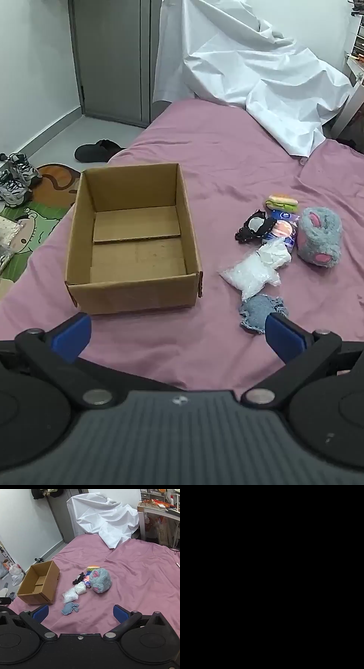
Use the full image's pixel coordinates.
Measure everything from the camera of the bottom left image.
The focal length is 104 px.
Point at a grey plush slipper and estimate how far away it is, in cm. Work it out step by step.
Pixel: (100, 580)
Edges: (90, 584), (110, 576)
Size in pixels = √((110 − 90)² + (584 − 576)²) = 22 px
Physical size ≈ 8.0 cm
Depth = focal length × physical size / size in pixels = 104 × 8.0 / 22 = 37.8 cm
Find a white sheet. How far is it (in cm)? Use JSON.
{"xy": [105, 520], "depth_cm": 71.7}
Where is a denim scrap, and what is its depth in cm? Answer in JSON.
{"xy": [70, 608], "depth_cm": 37.4}
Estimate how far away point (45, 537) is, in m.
1.516
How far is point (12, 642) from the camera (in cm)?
4.1
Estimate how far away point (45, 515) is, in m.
1.347
